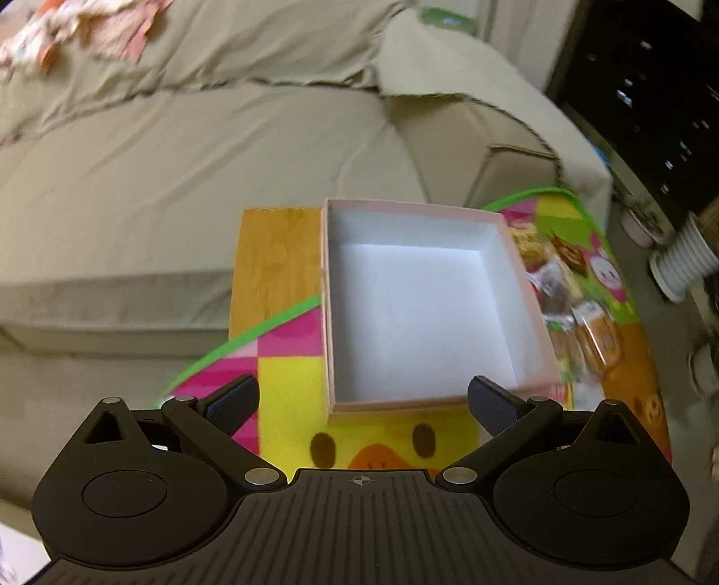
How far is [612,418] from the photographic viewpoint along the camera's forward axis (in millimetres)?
73

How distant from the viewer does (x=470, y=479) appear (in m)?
0.059

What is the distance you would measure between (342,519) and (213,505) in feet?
0.078

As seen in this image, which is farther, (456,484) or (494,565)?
(456,484)

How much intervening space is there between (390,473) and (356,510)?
13mm

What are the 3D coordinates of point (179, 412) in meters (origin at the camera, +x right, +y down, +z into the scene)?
(-0.052, 0.031, 0.081)

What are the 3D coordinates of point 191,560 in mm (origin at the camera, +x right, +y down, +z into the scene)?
(-26, 40, 34)

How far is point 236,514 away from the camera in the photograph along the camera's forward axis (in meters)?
0.047

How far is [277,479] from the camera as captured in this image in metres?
0.059

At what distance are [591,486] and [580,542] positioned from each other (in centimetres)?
1.7

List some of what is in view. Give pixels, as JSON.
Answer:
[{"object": "bright cartoon-print mat", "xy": [292, 383]}, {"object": "square pink cardboard box", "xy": [427, 311]}]

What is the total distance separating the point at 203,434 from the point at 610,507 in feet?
0.305

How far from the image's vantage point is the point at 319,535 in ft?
0.146

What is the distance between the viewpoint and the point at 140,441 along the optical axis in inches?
2.49

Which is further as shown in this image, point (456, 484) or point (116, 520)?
point (456, 484)

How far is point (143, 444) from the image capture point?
62 mm

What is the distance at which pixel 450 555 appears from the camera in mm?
39
